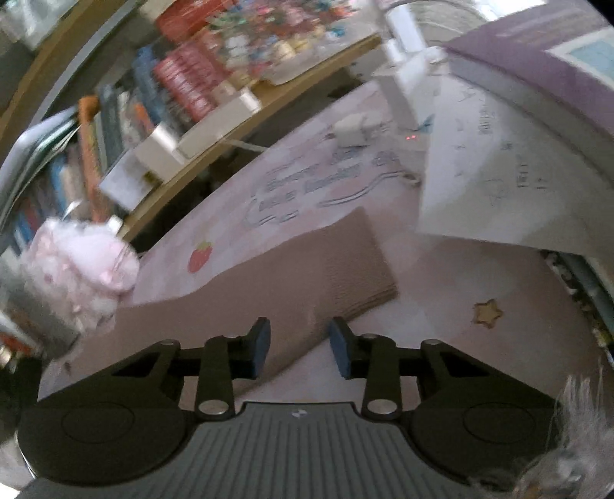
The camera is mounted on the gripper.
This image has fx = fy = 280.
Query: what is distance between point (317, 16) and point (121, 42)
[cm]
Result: About 33.7 cm
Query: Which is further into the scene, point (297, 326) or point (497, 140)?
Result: Point (297, 326)
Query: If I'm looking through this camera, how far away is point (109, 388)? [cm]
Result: About 5.5 cm
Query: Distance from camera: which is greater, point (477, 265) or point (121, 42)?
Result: Point (121, 42)
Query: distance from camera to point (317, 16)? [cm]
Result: About 28.1 cm
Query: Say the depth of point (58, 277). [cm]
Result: About 29.4 cm
